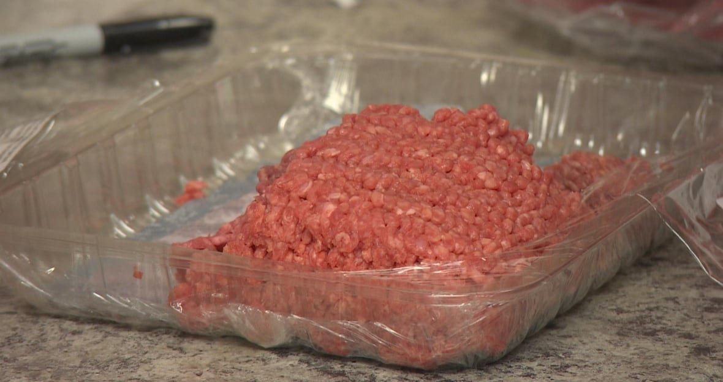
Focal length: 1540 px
Need depth of the raw ground meat seen at x=389, y=228 from the camera. The raw ground meat seen at x=389, y=228 lies at roughly 445mm from the camera.
